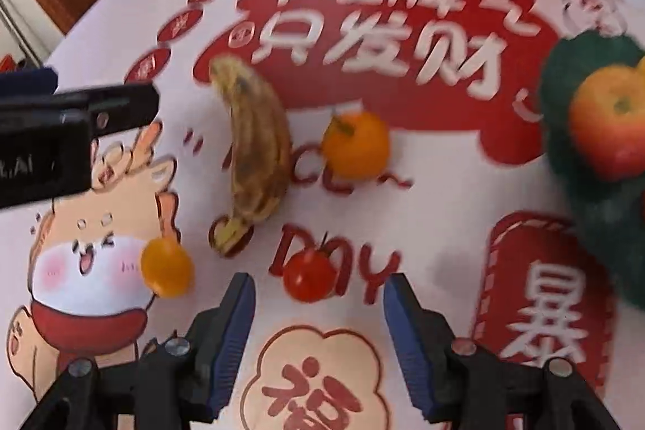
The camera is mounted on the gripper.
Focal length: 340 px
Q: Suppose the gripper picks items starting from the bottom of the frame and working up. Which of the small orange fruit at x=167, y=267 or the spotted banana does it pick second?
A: the spotted banana
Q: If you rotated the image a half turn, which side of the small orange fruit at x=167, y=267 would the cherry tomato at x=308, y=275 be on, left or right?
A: left
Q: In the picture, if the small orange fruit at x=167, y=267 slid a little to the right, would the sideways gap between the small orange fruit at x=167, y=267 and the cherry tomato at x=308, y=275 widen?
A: no
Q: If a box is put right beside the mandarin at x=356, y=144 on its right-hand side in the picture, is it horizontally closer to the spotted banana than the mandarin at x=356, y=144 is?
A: no
